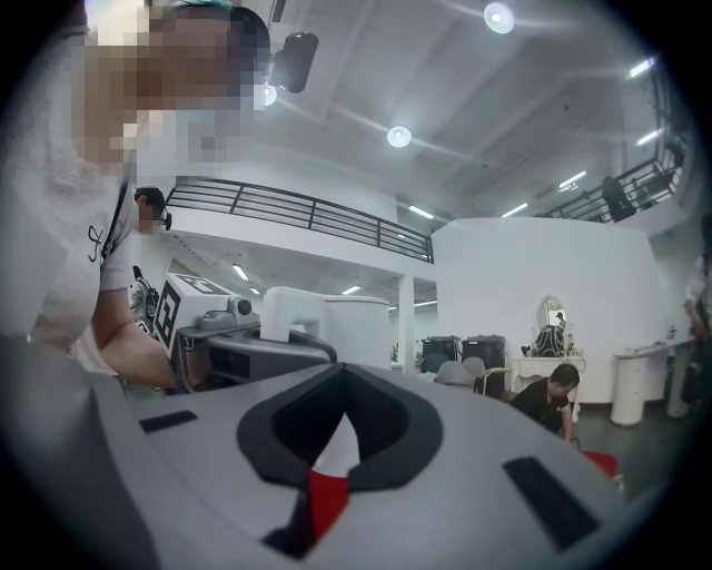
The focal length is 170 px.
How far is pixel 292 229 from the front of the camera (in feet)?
9.14

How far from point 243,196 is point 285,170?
3.591 feet

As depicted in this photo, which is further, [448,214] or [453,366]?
[448,214]

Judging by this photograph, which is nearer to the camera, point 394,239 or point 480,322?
point 480,322

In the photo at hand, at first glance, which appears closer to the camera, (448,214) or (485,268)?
(485,268)

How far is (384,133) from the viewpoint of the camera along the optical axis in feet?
9.18

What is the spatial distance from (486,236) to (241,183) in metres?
4.80

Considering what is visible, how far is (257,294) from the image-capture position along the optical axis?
18.275 ft

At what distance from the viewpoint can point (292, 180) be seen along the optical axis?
3148 millimetres

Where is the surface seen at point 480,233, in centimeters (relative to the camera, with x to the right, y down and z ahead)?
(235.1, -94.3, 258.3)

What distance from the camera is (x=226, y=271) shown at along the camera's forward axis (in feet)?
13.52

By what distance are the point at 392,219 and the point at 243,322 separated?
160.25 inches

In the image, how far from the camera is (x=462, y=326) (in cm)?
259.6

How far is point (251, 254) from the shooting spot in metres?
3.36

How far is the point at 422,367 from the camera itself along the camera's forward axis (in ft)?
7.19

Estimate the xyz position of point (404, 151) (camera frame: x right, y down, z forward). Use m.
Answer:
(1.188, -3.022, 3.153)

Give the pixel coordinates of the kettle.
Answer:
(339, 326)

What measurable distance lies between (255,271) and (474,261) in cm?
498.7
